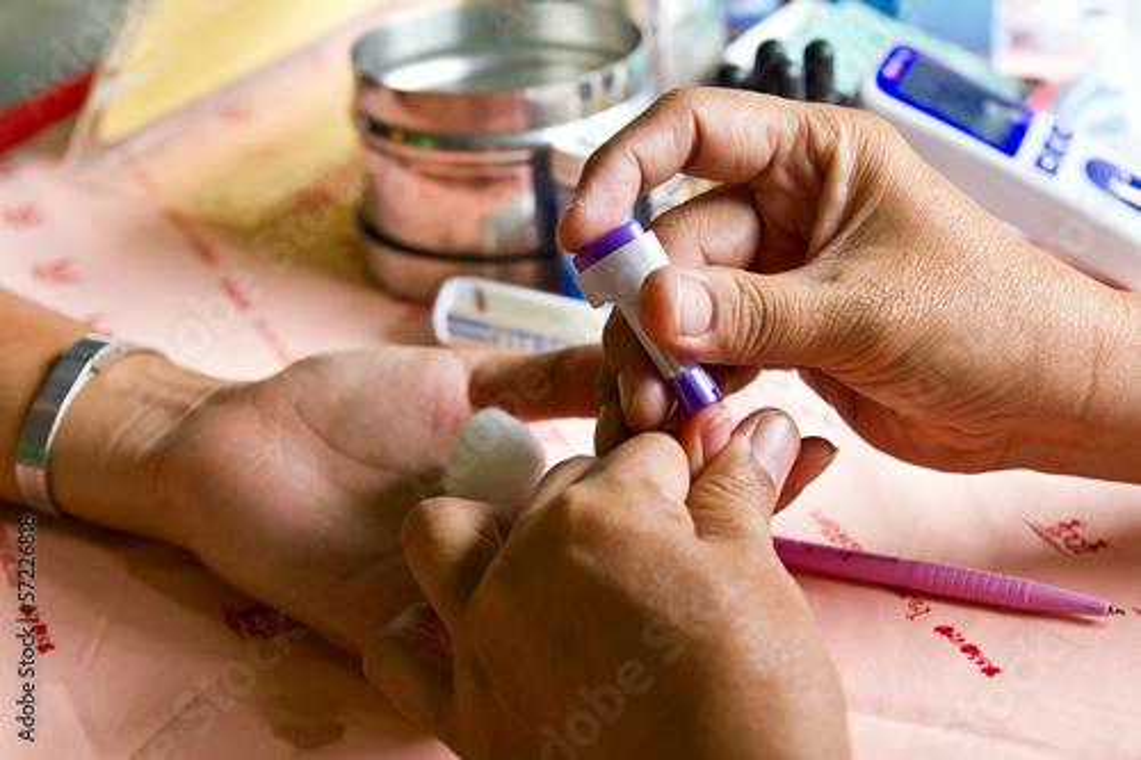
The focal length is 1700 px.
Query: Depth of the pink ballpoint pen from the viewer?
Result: The pink ballpoint pen has a depth from the camera of 488mm.
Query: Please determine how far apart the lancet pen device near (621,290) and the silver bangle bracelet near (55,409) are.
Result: The distance separating the lancet pen device near (621,290) and the silver bangle bracelet near (55,409) is roughly 212mm.
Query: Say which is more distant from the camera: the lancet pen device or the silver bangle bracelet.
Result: Looking at the lancet pen device and the silver bangle bracelet, the one further back is the silver bangle bracelet.
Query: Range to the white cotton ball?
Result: The camera is separated from the white cotton ball by 502mm.
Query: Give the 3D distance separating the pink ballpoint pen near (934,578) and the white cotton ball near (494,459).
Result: The Euclidean distance from the pink ballpoint pen near (934,578) to the white cotton ball near (494,459) measures 132mm.
